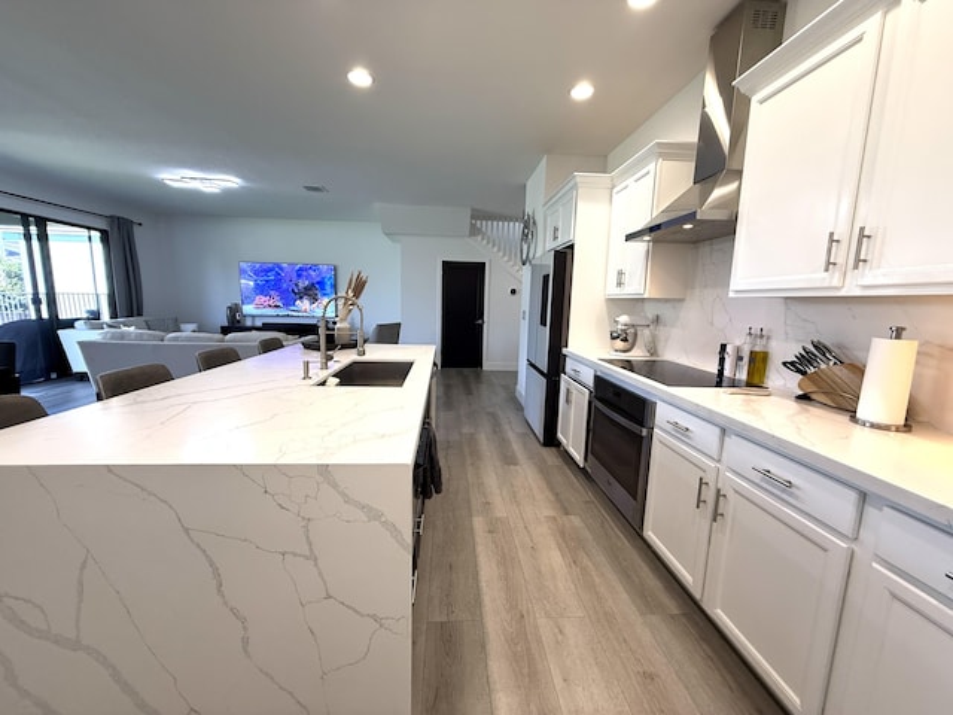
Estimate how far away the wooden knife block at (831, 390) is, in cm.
143.8
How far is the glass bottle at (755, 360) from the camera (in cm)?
191.0
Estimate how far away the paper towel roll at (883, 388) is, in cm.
118.8
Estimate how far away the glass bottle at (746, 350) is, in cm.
202.6
